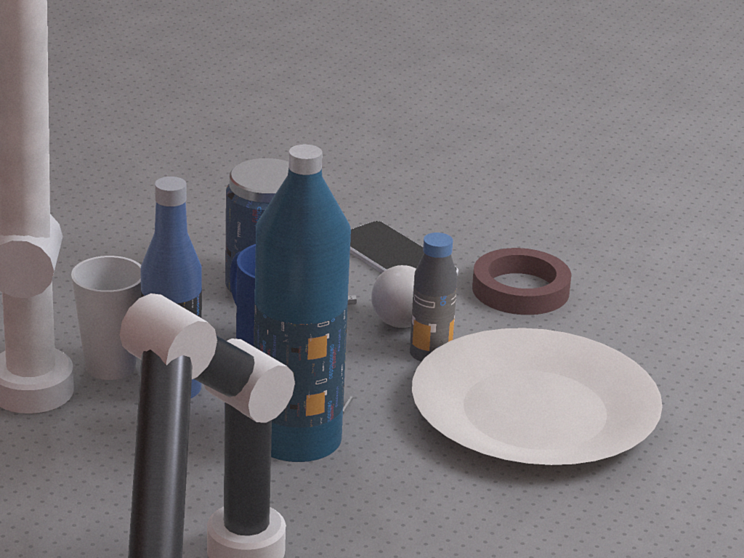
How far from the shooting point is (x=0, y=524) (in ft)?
6.03

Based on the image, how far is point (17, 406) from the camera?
1986 mm

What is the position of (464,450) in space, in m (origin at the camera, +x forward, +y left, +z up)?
(1.972, -0.091, -0.168)

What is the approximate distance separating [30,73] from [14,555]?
43.5cm

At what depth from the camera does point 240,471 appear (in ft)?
5.73

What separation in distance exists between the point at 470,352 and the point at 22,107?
546 millimetres

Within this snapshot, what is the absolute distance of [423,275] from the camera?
2.07 metres

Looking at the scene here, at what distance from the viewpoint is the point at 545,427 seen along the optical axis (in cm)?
200.7

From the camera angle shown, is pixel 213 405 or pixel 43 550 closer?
pixel 43 550

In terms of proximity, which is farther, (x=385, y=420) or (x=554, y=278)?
(x=554, y=278)

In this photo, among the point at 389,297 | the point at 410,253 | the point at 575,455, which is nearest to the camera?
the point at 575,455

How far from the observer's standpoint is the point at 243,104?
2645mm

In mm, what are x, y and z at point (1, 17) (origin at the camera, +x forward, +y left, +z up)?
(1805, 331, 234)

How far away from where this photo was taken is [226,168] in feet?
8.15

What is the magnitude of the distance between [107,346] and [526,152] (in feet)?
2.42

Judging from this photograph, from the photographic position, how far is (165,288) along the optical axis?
1.96 metres

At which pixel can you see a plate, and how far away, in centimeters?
(537, 396), 205.6 centimeters

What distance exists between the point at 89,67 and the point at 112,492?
980 mm
